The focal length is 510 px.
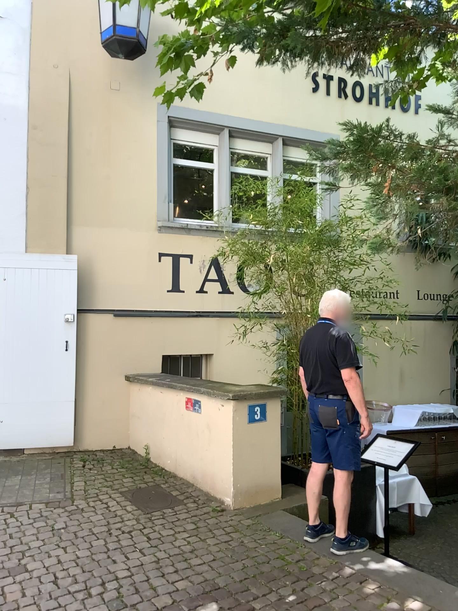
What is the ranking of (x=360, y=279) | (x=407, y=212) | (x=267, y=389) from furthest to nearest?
(x=360, y=279), (x=267, y=389), (x=407, y=212)

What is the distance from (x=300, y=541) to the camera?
3.53 m

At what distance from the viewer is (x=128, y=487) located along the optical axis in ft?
15.0

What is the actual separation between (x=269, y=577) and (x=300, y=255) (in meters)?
2.80

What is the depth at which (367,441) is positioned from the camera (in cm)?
349

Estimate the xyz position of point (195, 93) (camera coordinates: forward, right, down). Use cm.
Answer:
(447, -30, -185)

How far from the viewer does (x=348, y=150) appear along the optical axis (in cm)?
231

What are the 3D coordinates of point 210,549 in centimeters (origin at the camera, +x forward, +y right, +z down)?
(340, -13, 164)

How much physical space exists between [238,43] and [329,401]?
2820 mm

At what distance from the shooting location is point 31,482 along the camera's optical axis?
464cm

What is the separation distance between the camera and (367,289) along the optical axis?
4992mm

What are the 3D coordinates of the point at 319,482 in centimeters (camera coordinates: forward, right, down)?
(359, 63, 126)

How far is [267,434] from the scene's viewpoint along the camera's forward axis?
4.41 meters

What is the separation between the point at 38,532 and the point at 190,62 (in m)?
3.94

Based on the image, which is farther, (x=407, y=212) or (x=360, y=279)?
(x=360, y=279)

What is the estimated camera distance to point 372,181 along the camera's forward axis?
2389 mm

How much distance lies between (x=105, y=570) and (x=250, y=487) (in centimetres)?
150

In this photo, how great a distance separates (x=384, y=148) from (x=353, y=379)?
5.23 feet

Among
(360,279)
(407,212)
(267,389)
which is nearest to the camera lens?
(407,212)

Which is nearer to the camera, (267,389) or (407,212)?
(407,212)

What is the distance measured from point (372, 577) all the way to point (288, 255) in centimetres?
285

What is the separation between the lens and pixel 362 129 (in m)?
2.20
